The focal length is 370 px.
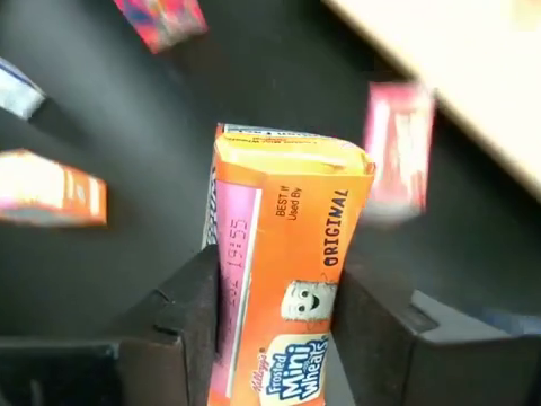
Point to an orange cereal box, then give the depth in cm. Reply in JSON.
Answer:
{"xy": [282, 272], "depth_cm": 8.4}

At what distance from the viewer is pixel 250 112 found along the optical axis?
396 mm

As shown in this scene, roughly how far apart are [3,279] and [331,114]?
1.341 feet

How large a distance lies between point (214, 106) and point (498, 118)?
10.60 inches

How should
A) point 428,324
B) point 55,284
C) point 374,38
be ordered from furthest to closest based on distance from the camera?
point 55,284, point 374,38, point 428,324

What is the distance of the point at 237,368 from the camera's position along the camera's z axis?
0.090 m

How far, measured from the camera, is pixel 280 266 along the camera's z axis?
0.273ft

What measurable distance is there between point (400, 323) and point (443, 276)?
12.32 inches

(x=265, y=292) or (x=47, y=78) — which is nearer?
(x=265, y=292)

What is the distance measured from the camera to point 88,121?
1.374ft

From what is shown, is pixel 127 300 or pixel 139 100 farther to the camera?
pixel 139 100

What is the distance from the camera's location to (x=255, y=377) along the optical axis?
90 mm

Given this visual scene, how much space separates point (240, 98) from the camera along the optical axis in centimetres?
40.0

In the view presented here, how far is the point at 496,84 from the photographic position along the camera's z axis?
325 millimetres

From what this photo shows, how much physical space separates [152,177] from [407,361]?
1.215ft

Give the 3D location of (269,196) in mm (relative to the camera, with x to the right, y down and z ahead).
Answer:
(0, -1, 78)

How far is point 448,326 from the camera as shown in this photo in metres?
0.064

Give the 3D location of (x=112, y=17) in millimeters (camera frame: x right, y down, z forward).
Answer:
(-197, -231, 441)
